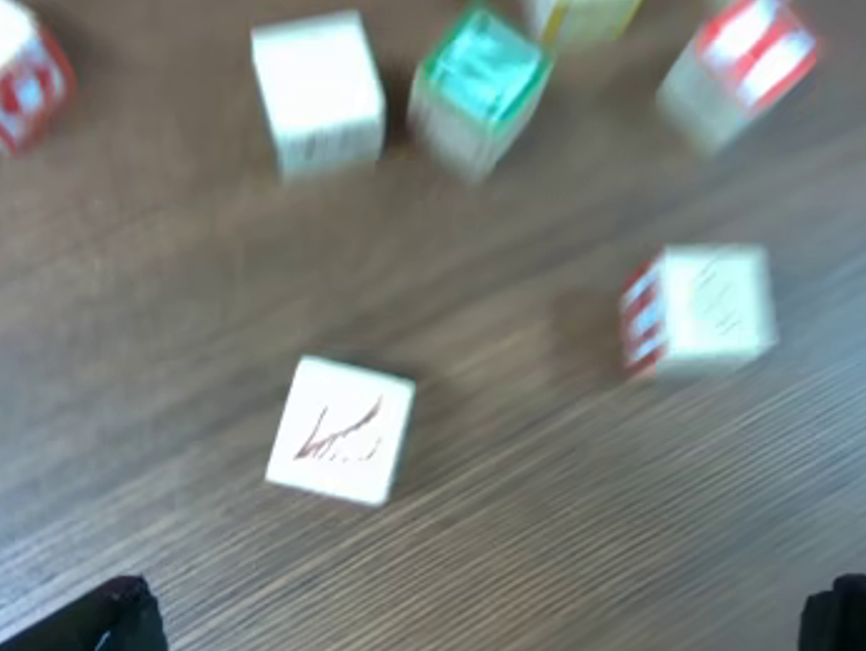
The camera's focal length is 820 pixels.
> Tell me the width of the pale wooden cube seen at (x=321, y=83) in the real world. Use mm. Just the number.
31
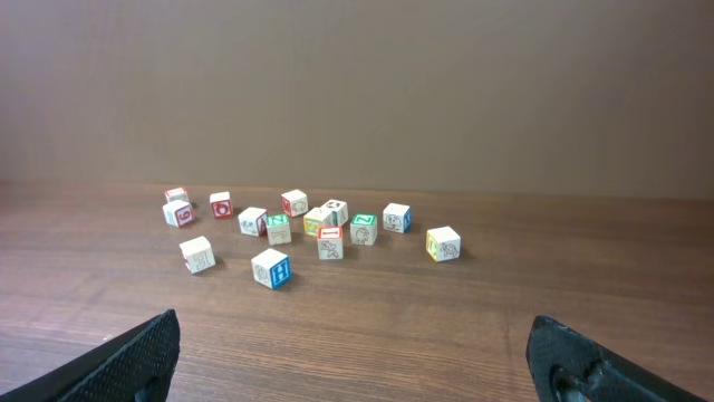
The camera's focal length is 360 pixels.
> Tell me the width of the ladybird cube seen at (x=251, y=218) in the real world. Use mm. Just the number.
39
